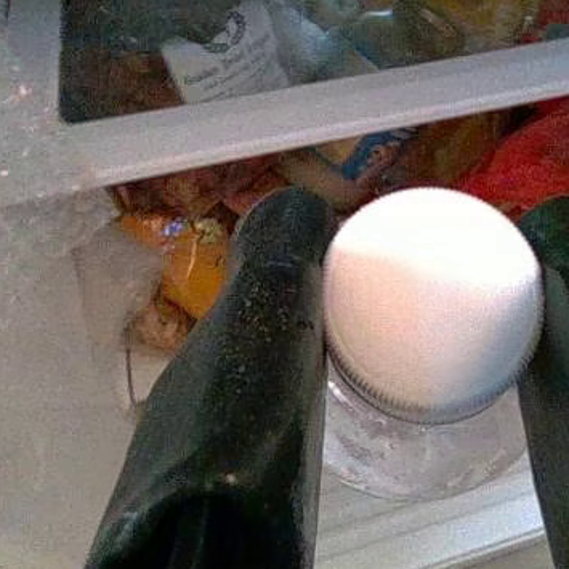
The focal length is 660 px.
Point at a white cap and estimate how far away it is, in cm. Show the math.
Location: (433, 287)
Opposite edges: (432, 188), (432, 422)
Size in pixels = 422 - 188 = 234 px
Actual size: about 3.0 cm
Distance = focal length * actual size / size in pixels = 660 * 3.0 / 234 = 8.5 cm
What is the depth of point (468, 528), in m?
0.69
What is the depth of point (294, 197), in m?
0.09
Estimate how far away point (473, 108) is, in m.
0.36
